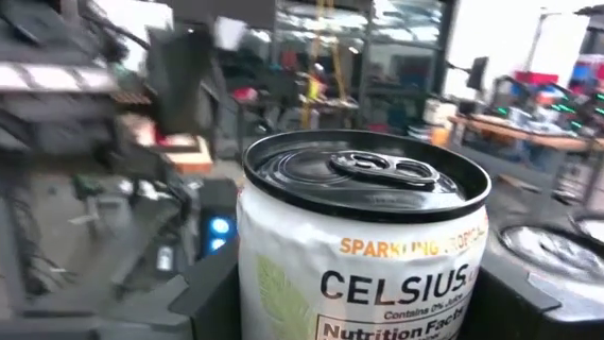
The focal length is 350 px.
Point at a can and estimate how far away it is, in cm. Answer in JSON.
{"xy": [363, 216], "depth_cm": 5.8}
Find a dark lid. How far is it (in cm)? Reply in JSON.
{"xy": [360, 175], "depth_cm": 7.3}
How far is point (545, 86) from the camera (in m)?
3.25
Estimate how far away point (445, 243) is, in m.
0.06
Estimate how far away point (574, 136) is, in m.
2.70
